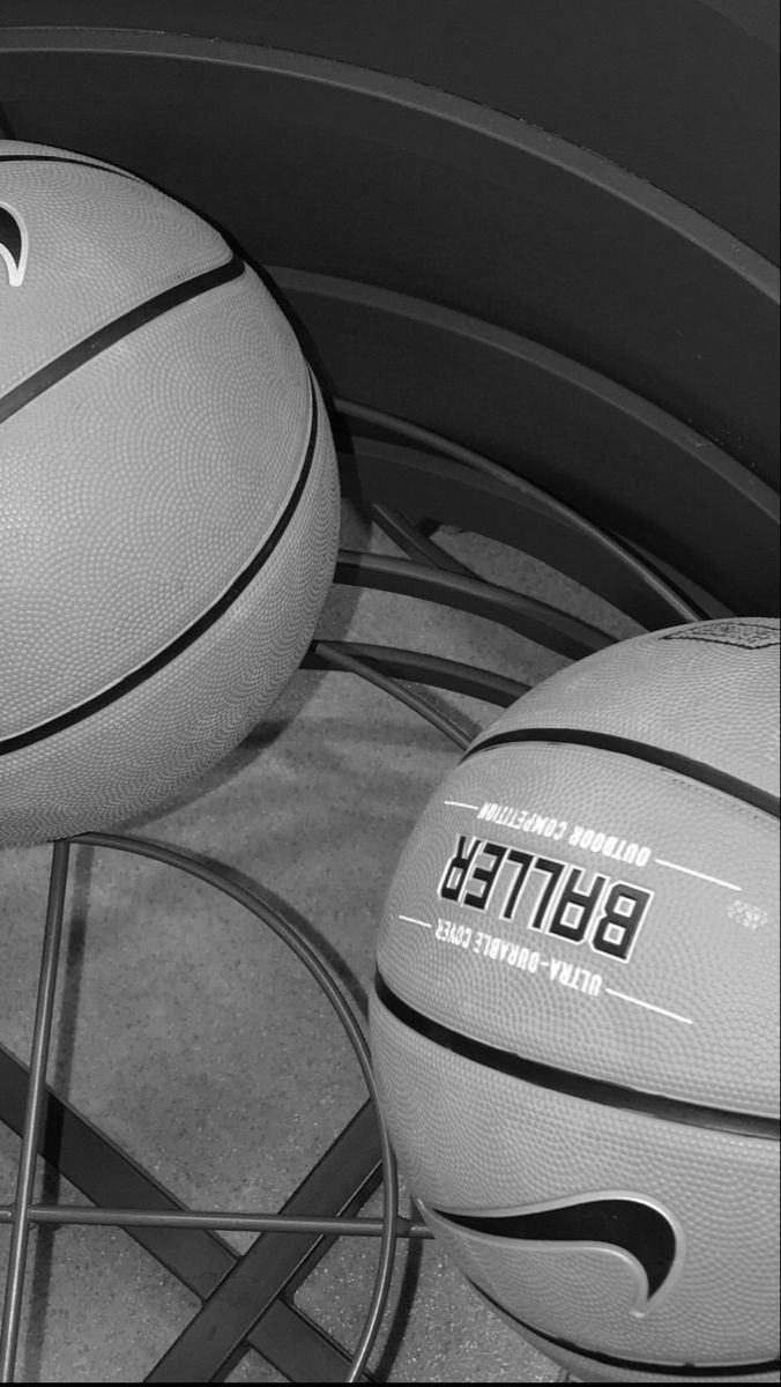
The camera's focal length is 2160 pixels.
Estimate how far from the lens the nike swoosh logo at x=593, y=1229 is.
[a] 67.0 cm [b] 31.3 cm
a
